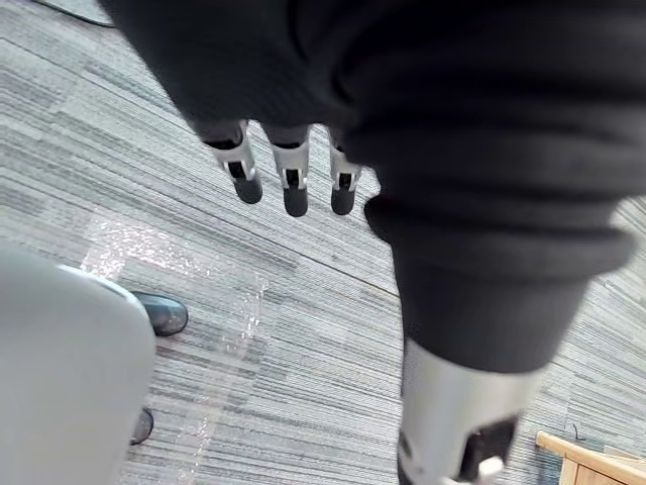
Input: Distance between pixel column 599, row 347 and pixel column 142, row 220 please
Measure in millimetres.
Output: I'd say 1345 mm.
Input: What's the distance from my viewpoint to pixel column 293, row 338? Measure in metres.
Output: Around 0.612 m.
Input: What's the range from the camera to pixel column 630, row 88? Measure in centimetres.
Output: It's 4.1 cm away.
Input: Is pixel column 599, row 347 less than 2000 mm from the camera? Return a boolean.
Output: true
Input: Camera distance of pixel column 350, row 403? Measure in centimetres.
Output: I'd say 65.3 cm.
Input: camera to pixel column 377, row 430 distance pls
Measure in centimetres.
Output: Estimated at 67.4 cm.
